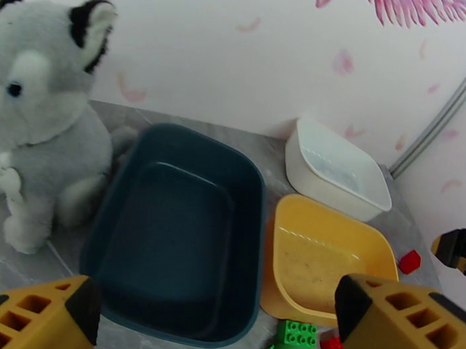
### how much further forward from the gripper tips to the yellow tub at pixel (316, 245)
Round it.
Roughly 23 centimeters ahead of the tips.

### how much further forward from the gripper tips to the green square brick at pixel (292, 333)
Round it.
Roughly 8 centimeters ahead of the tips.

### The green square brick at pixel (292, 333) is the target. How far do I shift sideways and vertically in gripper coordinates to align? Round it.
You'd move 8 centimeters to the right and 22 centimeters down.

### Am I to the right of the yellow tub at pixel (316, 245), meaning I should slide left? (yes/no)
No

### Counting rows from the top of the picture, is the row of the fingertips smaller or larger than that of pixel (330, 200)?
The row number is larger for the fingertips.

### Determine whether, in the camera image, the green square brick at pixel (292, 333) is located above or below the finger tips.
The green square brick at pixel (292, 333) appears below the finger tips in the camera image.

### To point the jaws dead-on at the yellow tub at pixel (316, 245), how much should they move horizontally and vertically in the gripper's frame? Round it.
The sideways and vertical offset from the gripper's axis to the yellow tub at pixel (316, 245) is 15 centimeters to the right and 22 centimeters down.

